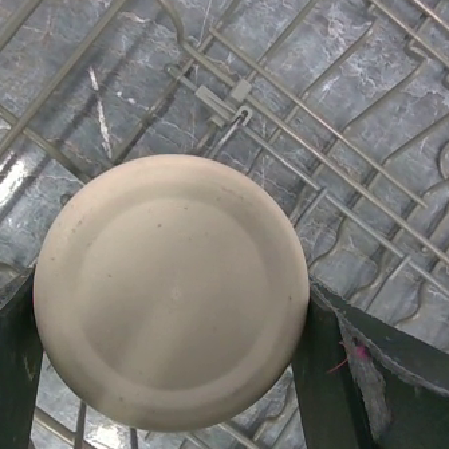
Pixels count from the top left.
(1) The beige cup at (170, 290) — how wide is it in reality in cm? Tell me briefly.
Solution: The real-world width of the beige cup at (170, 290) is close to 6.1 centimetres.
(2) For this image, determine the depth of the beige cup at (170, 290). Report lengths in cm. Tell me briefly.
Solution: The beige cup at (170, 290) sits 11.4 centimetres from the camera.
